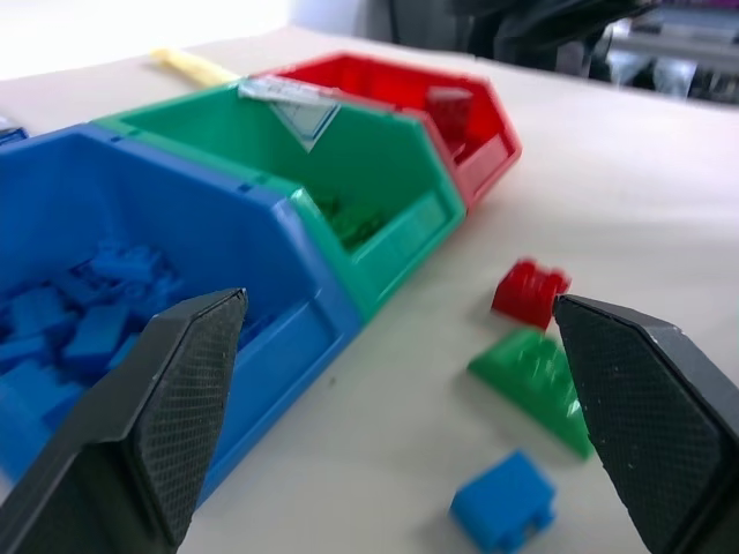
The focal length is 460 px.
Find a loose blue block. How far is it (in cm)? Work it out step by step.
Pixel: (501, 502)
Edge pixels: (468, 535), (543, 476)
Span in the image = √((543 - 468)² + (535 - 476)²) = 95 px
Physical span ≈ 3.4 cm
Depth = focal length · physical span / span in the image = 460 · 3.4 / 95 = 16.5 cm
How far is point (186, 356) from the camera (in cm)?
7.0
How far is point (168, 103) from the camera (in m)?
0.28
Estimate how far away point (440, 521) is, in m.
0.16
